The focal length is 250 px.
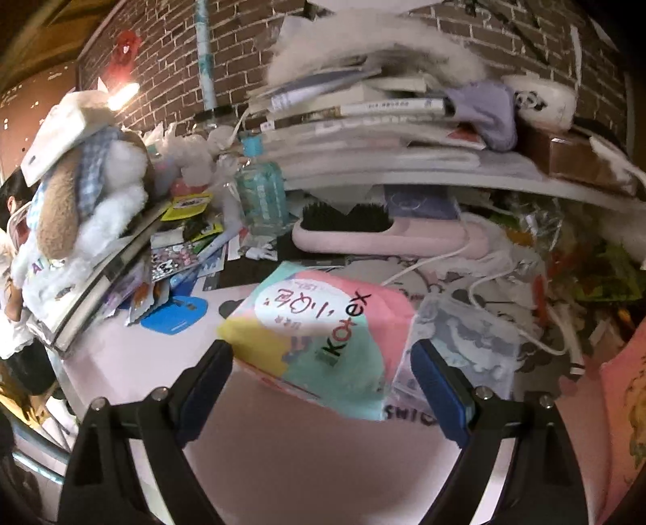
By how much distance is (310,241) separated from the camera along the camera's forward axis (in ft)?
0.741

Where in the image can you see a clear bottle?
[258,194]

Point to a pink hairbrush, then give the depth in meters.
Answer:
[379,236], 0.211 meters

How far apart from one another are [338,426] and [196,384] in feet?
0.269

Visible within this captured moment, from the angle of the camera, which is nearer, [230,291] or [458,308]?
[458,308]

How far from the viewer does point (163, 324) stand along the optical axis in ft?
0.598

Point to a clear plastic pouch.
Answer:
(464, 343)

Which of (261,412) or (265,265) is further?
(265,265)

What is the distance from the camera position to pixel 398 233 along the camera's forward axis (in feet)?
0.689

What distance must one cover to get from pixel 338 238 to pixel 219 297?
119mm

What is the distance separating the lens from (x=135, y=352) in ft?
0.524

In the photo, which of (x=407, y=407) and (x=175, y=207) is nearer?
(x=407, y=407)

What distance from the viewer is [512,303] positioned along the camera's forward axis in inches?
6.44

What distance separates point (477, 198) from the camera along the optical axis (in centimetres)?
26.0

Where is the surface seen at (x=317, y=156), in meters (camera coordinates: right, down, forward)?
(-0.006, -0.129, 0.249)

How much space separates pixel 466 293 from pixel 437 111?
0.192 metres

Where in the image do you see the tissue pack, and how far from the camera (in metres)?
[323,335], 0.106 metres

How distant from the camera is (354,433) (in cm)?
11.4

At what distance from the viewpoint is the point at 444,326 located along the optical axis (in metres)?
0.162

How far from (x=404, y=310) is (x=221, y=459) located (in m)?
0.129

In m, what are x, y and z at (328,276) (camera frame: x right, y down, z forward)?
(0.003, 0.002, 0.134)
